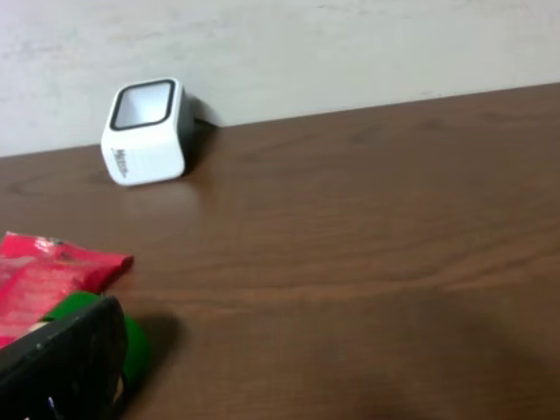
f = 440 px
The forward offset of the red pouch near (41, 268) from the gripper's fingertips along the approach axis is 20.9 cm.
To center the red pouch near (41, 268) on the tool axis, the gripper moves 24.0 cm to the left and 14.0 cm down.
